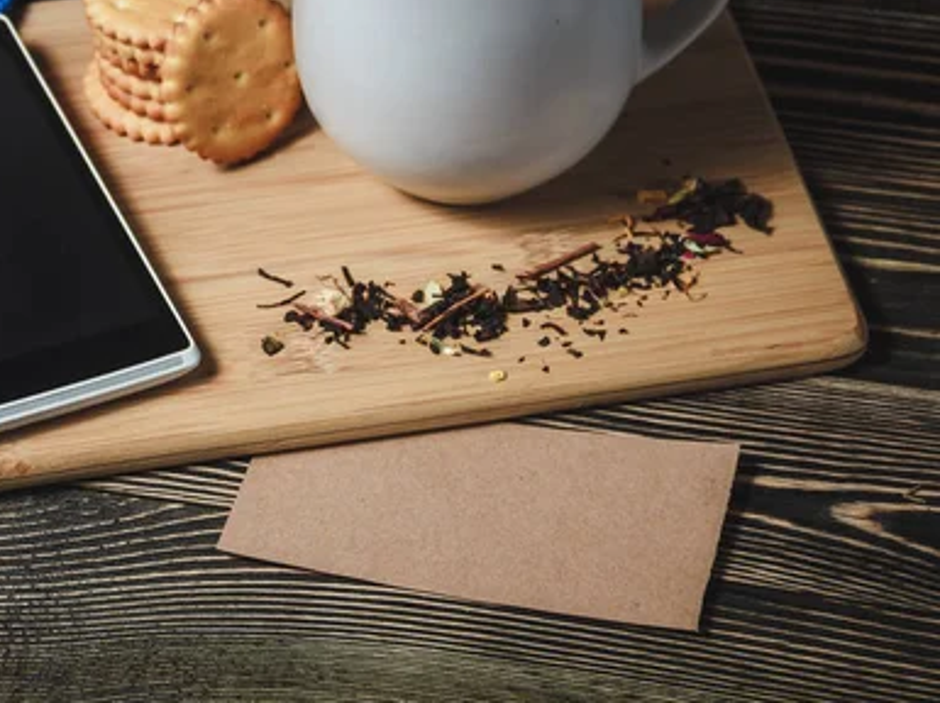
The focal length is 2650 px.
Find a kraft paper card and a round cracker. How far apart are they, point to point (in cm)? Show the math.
Kraft paper card: at (501, 518), depth ≈ 65.8 cm
Round cracker: at (230, 76), depth ≈ 72.0 cm
Offset across the image ≈ 13.1 cm
Depth offset = 72.0 - 65.8 = 6.2 cm
Straight-line distance = √(offset across the image² + depth offset²) = √(13.1² + 6.2²) = 14.5 cm
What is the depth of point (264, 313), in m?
0.698
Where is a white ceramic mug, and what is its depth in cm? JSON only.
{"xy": [494, 25], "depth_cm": 65.0}
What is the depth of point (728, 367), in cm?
68.1
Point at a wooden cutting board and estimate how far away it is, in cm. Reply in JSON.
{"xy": [369, 237], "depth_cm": 71.3}
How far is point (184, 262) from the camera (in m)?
0.712
